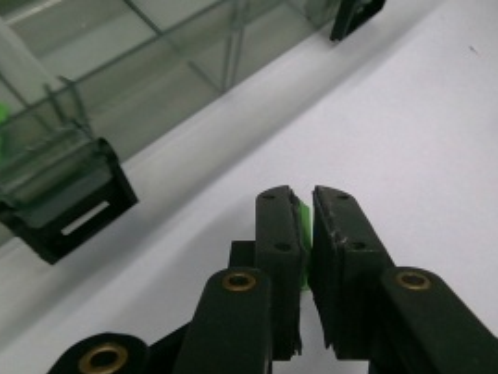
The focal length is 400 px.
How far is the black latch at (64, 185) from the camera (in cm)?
8.0
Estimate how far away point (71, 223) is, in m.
0.096
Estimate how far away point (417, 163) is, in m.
0.140
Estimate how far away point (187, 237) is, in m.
0.115
